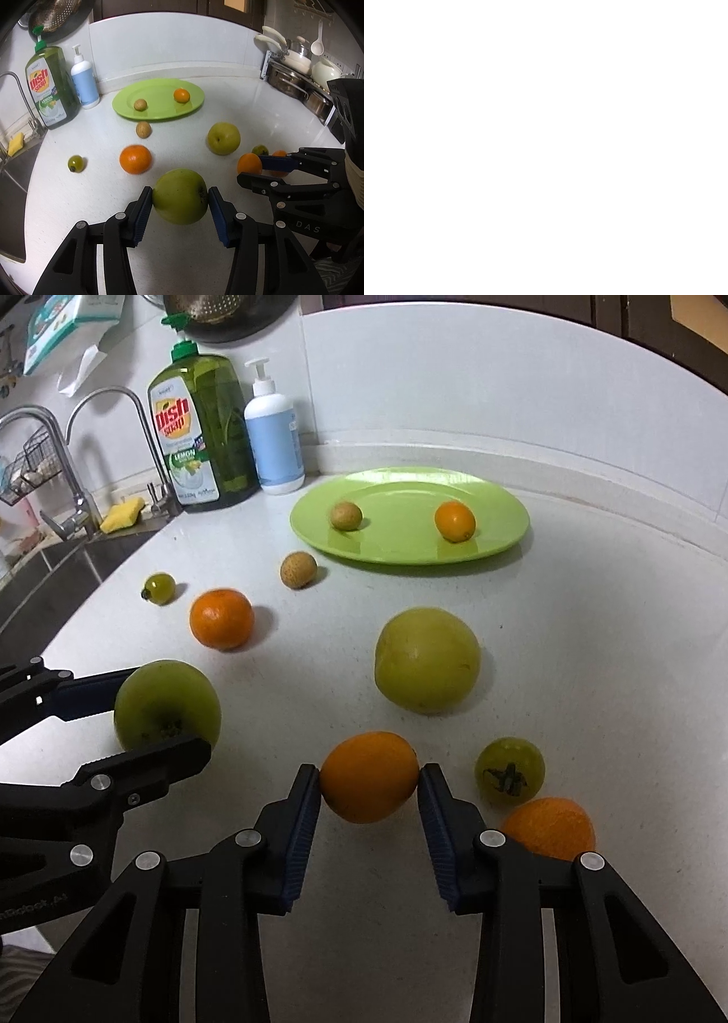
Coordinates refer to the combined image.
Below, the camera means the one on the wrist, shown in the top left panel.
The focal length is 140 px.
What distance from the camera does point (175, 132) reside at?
0.802ft

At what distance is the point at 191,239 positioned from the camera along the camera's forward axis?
0.130m

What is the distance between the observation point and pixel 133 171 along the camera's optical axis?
16.7cm

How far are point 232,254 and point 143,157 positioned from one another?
0.155 meters

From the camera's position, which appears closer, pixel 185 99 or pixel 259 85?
pixel 185 99

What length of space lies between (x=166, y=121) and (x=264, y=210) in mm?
228

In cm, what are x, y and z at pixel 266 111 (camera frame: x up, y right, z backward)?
(11.5, 23.4, -31.7)

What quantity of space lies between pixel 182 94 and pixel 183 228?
0.260 metres

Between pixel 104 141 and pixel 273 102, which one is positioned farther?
pixel 273 102

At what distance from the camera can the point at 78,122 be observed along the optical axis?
274 mm

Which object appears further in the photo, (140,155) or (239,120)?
(239,120)

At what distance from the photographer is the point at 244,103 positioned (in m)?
0.335

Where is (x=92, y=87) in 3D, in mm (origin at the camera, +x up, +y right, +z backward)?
(175, -230, -284)

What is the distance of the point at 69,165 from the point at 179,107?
0.772 feet

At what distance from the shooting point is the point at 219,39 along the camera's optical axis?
37.3 centimetres

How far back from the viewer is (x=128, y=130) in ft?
0.809

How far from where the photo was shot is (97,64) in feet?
0.991
